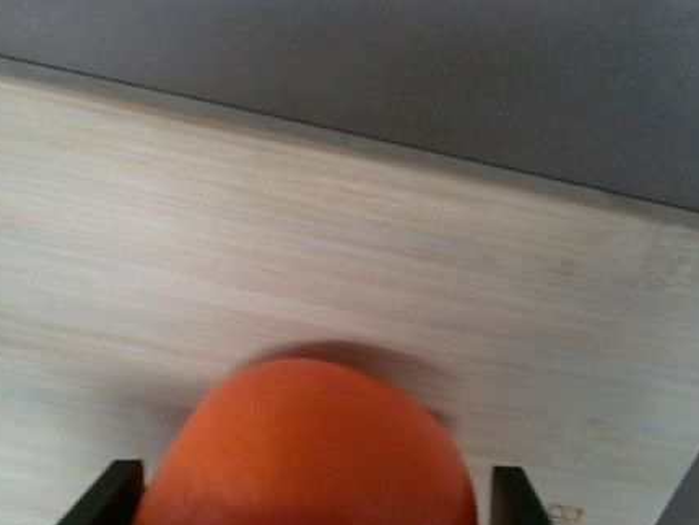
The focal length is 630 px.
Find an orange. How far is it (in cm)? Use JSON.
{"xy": [303, 501], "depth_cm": 11.7}
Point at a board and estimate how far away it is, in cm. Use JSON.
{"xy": [78, 226], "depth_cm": 13.9}
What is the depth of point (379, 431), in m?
0.129
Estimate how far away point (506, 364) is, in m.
0.153
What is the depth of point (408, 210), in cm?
13.6
